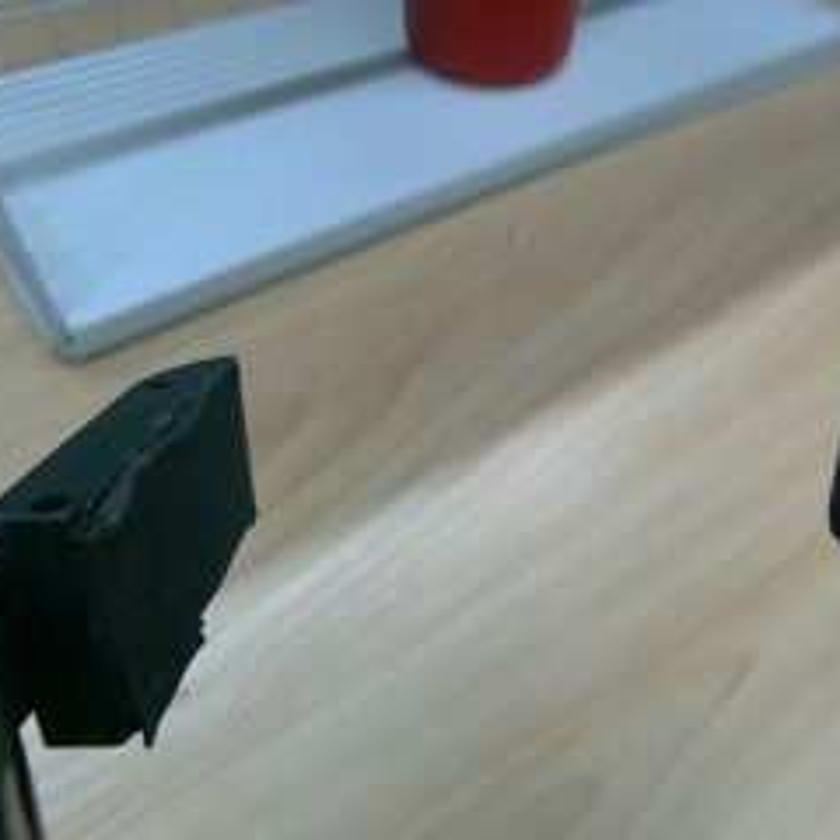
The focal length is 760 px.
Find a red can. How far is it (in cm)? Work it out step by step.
Location: (488, 40)
Edges: (407, 43), (568, 43)
Size in pixels = 568 - 407 = 161 px
True size ~ 7.3 cm
Distance from the camera = focal length * true size / size in pixels = 760 * 7.3 / 161 = 34.5 cm
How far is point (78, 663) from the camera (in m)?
0.070
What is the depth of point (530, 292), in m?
0.272
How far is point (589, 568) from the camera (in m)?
0.204
